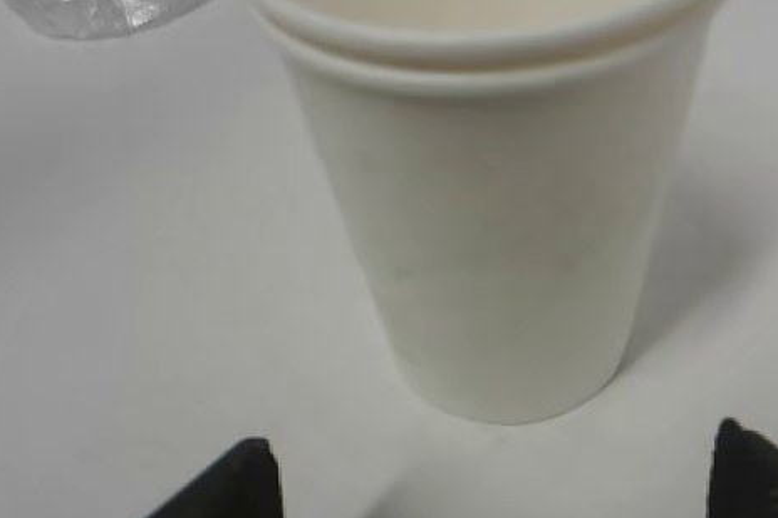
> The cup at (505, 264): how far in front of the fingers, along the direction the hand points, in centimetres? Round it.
2
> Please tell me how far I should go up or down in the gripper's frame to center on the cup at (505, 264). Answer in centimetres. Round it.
up 3
